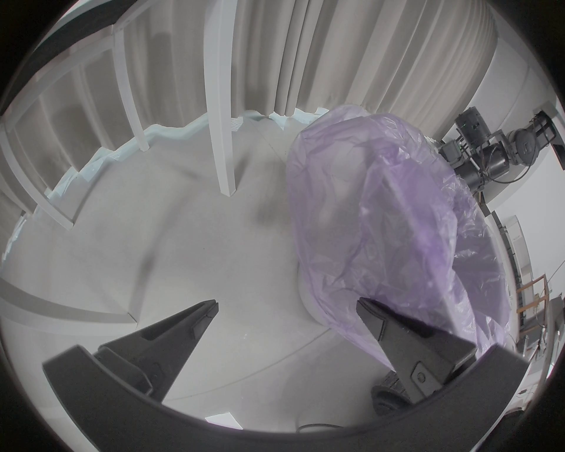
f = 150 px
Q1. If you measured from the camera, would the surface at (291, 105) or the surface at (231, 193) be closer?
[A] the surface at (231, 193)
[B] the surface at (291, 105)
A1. A

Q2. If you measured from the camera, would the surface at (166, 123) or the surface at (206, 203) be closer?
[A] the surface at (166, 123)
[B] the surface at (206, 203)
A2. B

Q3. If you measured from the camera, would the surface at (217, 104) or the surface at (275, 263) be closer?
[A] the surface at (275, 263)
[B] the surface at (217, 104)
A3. B

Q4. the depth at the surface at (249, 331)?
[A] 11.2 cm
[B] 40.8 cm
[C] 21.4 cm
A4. C

